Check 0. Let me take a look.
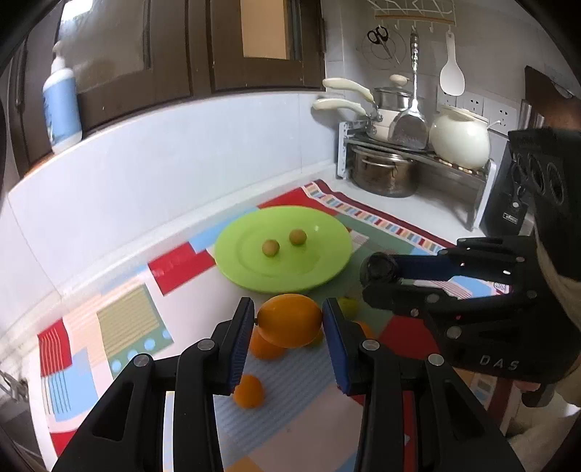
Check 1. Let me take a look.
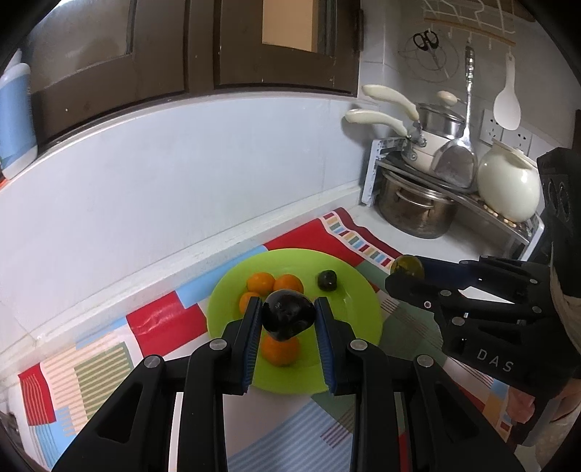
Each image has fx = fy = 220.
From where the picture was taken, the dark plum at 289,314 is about 10.7cm away.
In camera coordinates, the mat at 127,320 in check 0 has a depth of 25.1cm.
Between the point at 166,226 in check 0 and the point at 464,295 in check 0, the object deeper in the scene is the point at 166,226 in check 0.
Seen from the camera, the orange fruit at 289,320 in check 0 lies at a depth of 11.3cm.
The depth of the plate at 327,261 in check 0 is 32.1cm.
